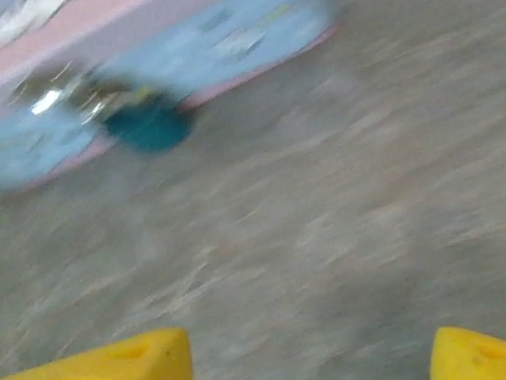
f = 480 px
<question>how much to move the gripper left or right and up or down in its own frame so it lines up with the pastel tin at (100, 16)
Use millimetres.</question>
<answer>56 left / 54 up</answer>
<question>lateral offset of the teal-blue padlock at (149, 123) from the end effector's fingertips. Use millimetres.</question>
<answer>61 left</answer>
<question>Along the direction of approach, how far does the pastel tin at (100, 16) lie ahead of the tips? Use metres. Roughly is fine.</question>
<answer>0.06</answer>
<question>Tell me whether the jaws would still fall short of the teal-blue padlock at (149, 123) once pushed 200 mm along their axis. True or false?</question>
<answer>False.</answer>
